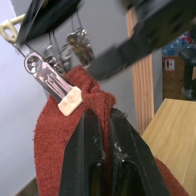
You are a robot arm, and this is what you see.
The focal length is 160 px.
The small metal clip near (48,79) lies at roughly 0.121 m from the camera.
The small metal clip near (48,79) and the spot at pixel (90,78) are 0.032 m apart.
The extra depth of the spot at pixel (124,47) over the spot at pixel (93,109) is 0.037 m.
